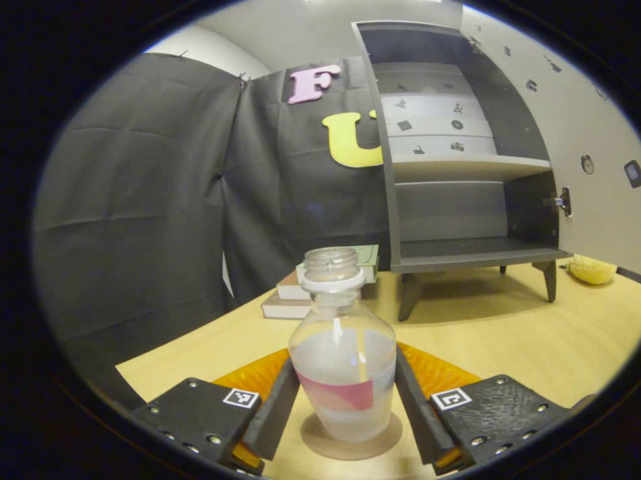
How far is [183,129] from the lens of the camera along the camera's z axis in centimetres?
75.0

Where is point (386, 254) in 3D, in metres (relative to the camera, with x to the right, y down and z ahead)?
(0.250, 0.063, 0.785)

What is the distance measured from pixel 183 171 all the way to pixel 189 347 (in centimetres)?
83.2

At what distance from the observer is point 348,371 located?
3.62 inches

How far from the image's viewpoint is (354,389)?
9.0 centimetres

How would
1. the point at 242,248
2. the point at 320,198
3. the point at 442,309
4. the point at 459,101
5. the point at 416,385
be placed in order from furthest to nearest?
the point at 242,248 > the point at 320,198 > the point at 459,101 > the point at 442,309 > the point at 416,385

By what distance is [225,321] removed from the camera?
0.450 metres

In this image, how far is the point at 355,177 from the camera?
797 mm

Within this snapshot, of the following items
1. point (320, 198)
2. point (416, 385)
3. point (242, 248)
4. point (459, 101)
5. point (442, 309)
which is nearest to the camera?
point (416, 385)

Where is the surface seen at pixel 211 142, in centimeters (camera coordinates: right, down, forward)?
(-59.4, -57.7, 91.1)

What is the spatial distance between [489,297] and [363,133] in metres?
0.819

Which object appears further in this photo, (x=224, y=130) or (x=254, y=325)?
(x=224, y=130)

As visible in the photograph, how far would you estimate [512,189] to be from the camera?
16.28 inches

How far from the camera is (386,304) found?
481 mm

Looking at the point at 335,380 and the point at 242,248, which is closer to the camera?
the point at 335,380

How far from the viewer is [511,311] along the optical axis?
28.8cm

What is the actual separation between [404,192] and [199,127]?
105.9 centimetres

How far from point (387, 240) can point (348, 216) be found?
0.606 ft

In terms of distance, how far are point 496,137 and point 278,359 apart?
0.806 metres

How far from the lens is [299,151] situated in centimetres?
86.4

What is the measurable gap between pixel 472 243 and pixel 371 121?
0.690 meters

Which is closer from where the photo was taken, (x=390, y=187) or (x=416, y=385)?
(x=416, y=385)

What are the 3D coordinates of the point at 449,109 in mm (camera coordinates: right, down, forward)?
(417, -515, 494)
